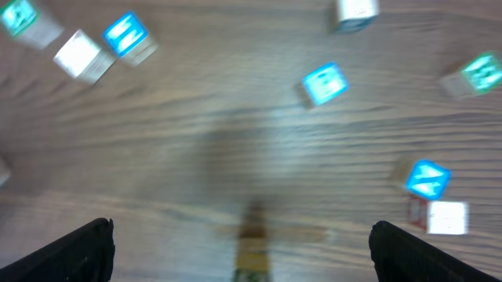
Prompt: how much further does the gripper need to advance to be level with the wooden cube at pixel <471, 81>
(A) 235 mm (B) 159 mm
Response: B

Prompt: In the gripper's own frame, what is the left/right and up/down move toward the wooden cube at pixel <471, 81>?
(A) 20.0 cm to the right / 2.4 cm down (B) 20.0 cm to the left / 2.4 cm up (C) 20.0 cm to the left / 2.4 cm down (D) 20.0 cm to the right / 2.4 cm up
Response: D

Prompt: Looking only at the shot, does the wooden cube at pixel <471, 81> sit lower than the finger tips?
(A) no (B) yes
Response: A

